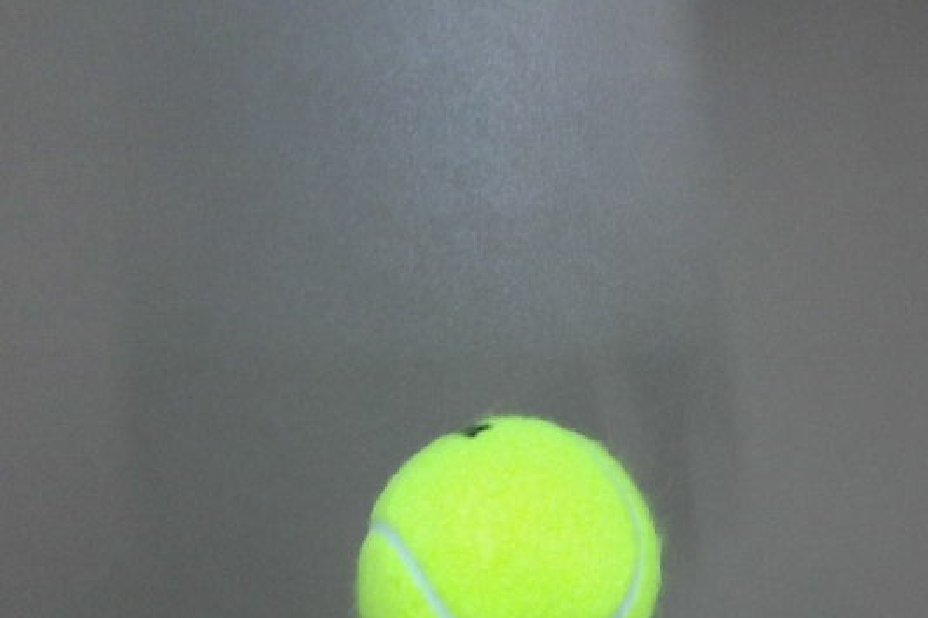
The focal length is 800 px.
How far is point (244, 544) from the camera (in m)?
0.21
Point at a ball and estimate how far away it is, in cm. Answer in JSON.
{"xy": [509, 570], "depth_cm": 15.3}
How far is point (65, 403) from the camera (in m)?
0.21
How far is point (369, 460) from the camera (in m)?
0.21
